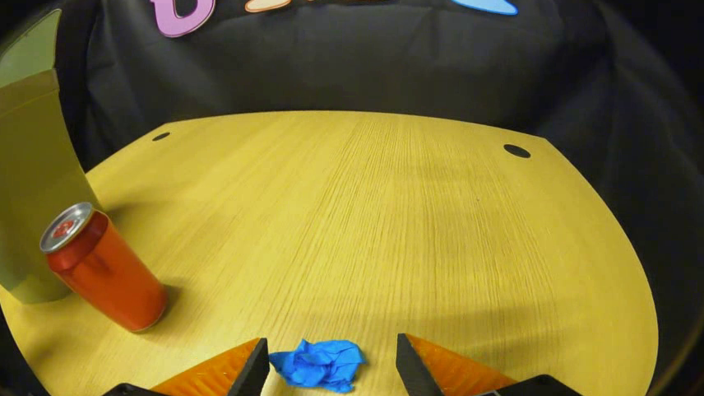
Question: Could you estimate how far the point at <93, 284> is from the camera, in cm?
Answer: 10.1 cm

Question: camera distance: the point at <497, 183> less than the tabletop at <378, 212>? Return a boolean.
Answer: false

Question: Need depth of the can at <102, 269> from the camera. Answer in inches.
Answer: 4.3 in

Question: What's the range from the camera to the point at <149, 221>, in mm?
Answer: 285 mm

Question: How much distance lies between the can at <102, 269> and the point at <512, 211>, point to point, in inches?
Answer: 16.7 in

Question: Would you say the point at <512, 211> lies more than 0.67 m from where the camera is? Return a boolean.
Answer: false

